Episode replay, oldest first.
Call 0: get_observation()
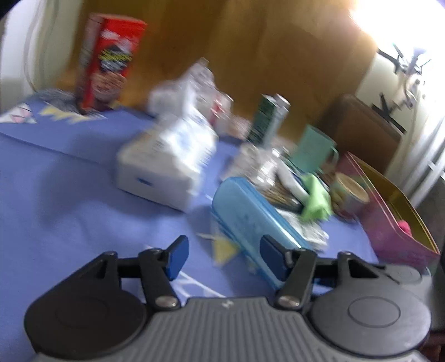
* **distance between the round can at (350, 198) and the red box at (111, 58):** 19 inches
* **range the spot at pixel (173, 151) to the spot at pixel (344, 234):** 12 inches
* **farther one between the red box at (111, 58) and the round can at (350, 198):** The round can
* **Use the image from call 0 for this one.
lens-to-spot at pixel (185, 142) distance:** 8 inches
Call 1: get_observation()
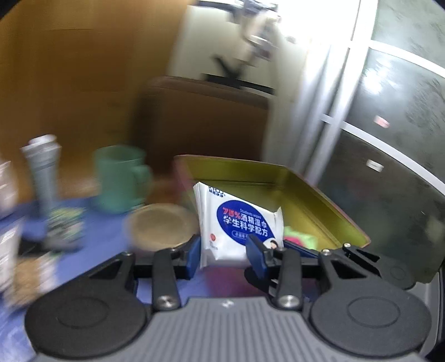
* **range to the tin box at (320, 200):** 17 inches
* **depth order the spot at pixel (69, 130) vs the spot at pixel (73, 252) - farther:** The spot at pixel (69, 130)
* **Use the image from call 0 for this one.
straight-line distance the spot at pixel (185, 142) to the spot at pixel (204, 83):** 10 inches
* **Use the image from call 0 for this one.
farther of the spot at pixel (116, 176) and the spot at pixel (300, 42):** The spot at pixel (300, 42)
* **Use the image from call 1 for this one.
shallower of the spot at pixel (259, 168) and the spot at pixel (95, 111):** The spot at pixel (95, 111)
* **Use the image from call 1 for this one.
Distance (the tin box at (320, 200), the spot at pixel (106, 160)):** 17 inches
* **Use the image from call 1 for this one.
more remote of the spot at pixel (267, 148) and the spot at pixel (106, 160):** The spot at pixel (267, 148)
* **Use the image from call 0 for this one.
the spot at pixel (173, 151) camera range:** 7 inches
